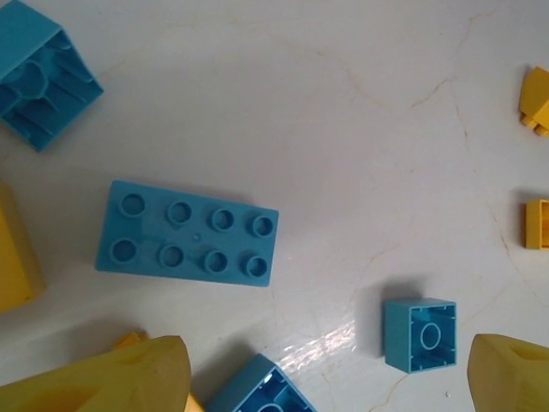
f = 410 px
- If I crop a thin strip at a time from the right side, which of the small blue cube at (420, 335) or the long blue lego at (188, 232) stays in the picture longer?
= the long blue lego
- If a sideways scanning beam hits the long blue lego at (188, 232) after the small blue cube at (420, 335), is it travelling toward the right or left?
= left
